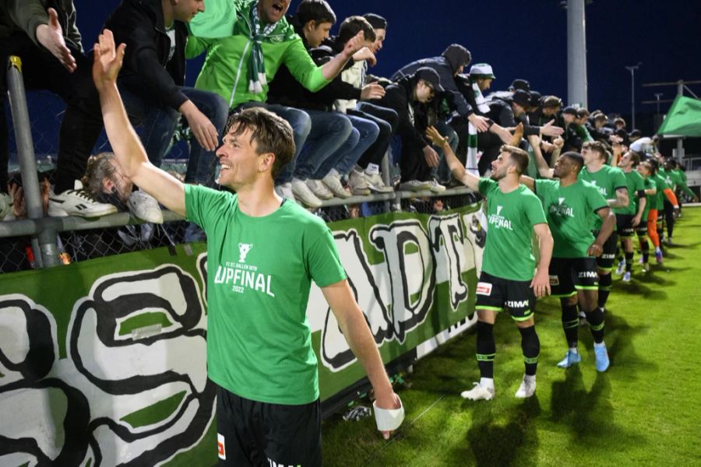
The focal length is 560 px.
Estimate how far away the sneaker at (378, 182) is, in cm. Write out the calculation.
Opposite edges: (365, 172), (385, 193)
Real size across the view ~ 28.8 cm
Apparent size = sqrt((385 - 365)**2 + (193 - 172)**2) = 29 px
Distance = focal length * real size / apparent size = 560 * 28.8 / 29 = 556.1 cm
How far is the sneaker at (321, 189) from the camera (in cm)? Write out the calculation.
Opposite edges: (310, 179), (329, 199)
Real size across the view ~ 23.1 cm
Apparent size = sqrt((329 - 310)**2 + (199 - 179)**2) = 28 px
Distance = focal length * real size / apparent size = 560 * 23.1 / 28 = 462.0 cm
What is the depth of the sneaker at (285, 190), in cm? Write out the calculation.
Opposite edges: (288, 182), (294, 201)
Real size across the view ~ 15.4 cm
Apparent size = sqrt((294 - 288)**2 + (201 - 182)**2) = 20 px
Distance = focal length * real size / apparent size = 560 * 15.4 / 20 = 431.2 cm
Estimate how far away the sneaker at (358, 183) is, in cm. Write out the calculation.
Opposite edges: (354, 168), (364, 195)
Real size across the view ~ 28.0 cm
Apparent size = sqrt((364 - 354)**2 + (195 - 168)**2) = 29 px
Distance = focal length * real size / apparent size = 560 * 28.0 / 29 = 540.7 cm
